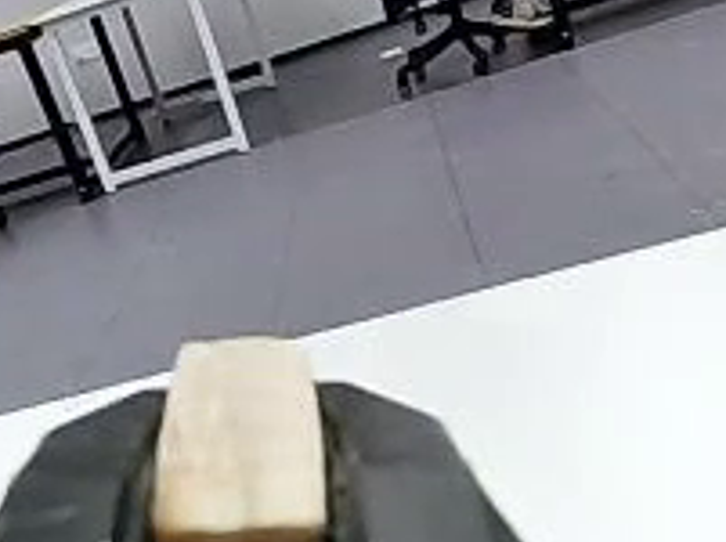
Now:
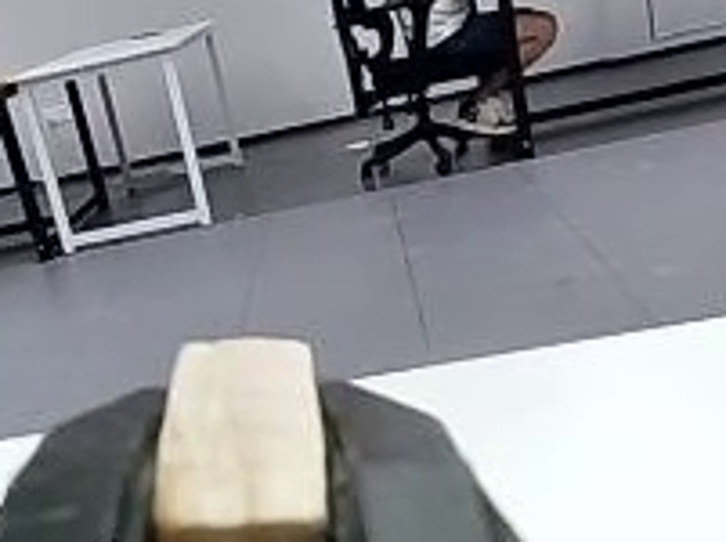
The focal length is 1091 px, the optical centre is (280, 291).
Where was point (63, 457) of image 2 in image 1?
on the gripper
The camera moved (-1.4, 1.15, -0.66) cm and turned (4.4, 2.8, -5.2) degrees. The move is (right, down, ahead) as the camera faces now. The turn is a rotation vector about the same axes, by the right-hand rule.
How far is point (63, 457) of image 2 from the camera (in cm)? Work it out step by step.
Same point in image 1: it moves with the camera, so can't triangulate
Depth by eye ≈ 7.9 cm
